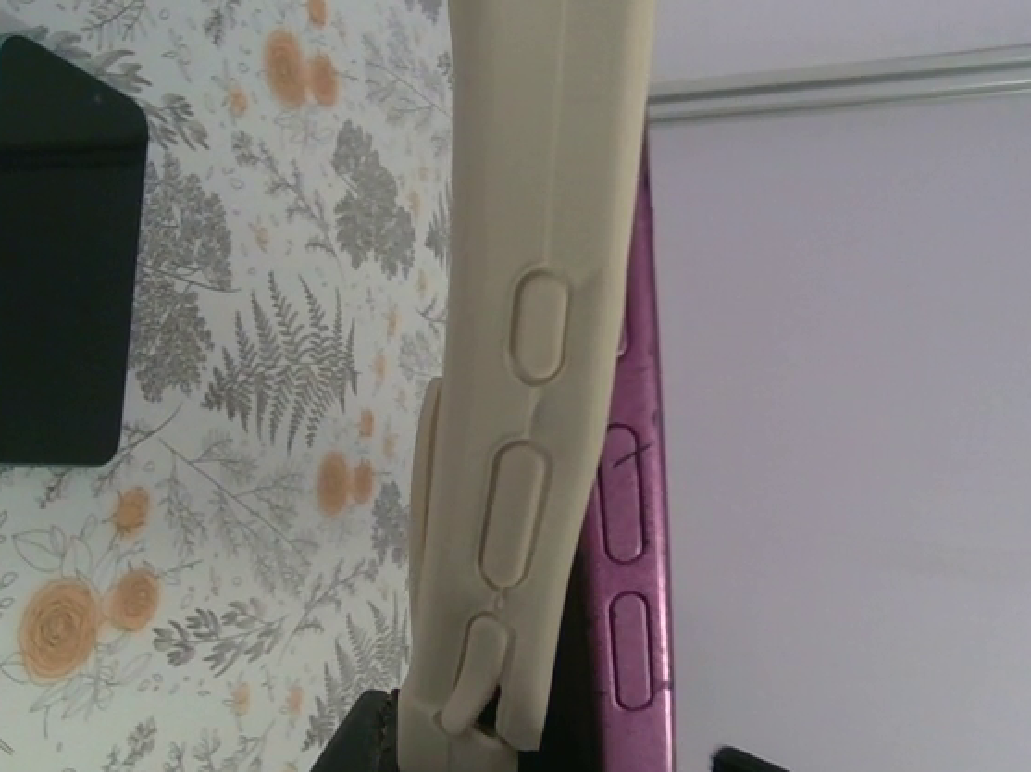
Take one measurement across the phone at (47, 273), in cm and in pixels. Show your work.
Actual span ≈ 14.6 cm
Endpoints: (30, 463), (67, 61)
Span in the image = √((67 - 30)² + (463 - 61)²) = 404 px
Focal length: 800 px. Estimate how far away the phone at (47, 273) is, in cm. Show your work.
Distance = focal length · actual span / span in the image = 800 · 14.6 / 404 = 28.9 cm
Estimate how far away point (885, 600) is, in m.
0.703
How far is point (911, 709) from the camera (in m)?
0.693
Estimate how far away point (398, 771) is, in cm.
7.5
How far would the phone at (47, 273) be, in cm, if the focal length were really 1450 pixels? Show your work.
Distance = focal length · actual span / span in the image = 1450 · 14.6 / 404 = 52.4 cm
